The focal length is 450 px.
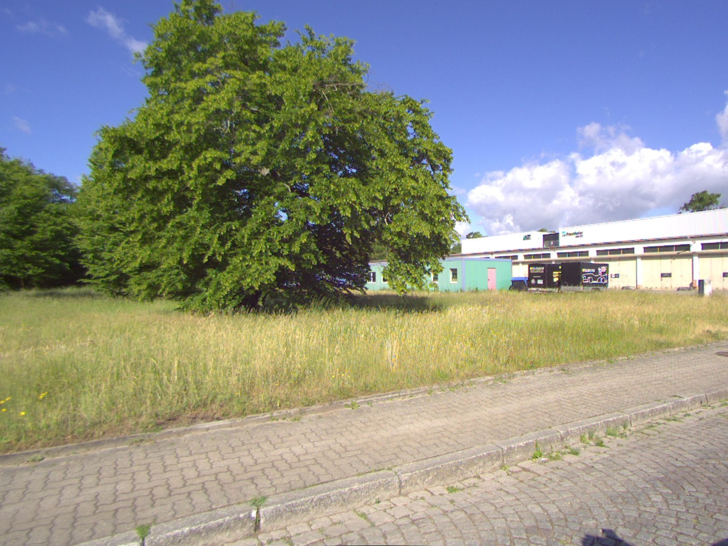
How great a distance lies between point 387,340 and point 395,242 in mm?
5956

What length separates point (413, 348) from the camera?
7329mm

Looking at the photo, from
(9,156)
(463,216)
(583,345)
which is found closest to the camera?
(583,345)

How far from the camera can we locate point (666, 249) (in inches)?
1916

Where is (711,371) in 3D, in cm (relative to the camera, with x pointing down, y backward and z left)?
(148, -676, -542)

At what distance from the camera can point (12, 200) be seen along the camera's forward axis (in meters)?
42.4

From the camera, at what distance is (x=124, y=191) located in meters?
17.2

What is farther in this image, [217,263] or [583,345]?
[217,263]

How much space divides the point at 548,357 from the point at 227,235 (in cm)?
1245

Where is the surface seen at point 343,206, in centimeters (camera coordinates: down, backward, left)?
(-176, -1245, 56)

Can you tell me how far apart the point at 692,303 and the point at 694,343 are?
532cm

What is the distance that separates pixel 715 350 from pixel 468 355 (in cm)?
520

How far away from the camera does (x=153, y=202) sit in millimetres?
16193

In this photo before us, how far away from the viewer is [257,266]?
13061 mm

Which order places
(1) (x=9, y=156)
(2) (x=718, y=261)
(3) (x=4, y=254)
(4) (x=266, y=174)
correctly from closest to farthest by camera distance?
(4) (x=266, y=174)
(3) (x=4, y=254)
(2) (x=718, y=261)
(1) (x=9, y=156)

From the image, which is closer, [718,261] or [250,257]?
[250,257]

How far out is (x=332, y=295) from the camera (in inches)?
741

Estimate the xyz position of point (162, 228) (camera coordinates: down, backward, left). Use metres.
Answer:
(-1.48, -15.73, 6.93)

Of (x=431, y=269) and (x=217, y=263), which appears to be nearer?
(x=431, y=269)

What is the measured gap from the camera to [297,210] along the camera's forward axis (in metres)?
13.5

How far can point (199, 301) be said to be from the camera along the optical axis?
50.2 feet

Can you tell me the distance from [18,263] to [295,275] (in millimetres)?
37657

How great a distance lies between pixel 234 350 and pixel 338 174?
7.71 m
